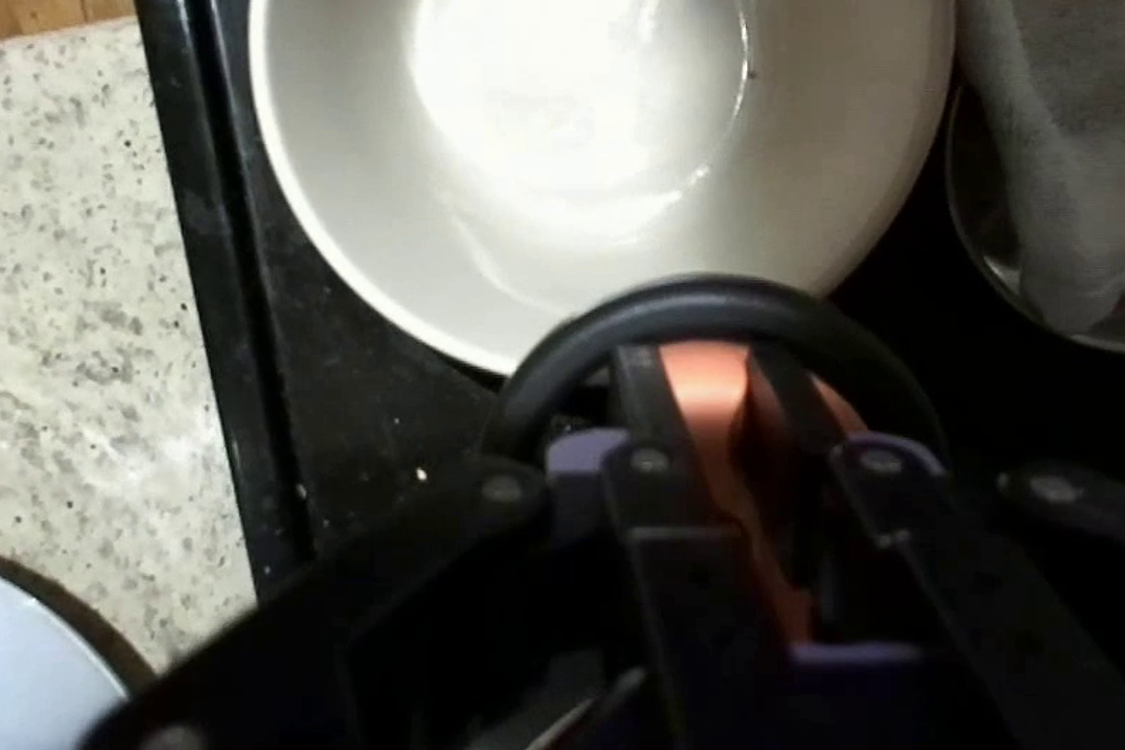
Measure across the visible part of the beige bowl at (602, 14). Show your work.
Real span: about 15.7 cm
Edges: (254, 81), (945, 81)
Apparent span = 945 - 254 = 691 px
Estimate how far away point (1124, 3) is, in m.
0.258
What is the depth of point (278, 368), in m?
0.353
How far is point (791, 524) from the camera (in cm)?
13.9
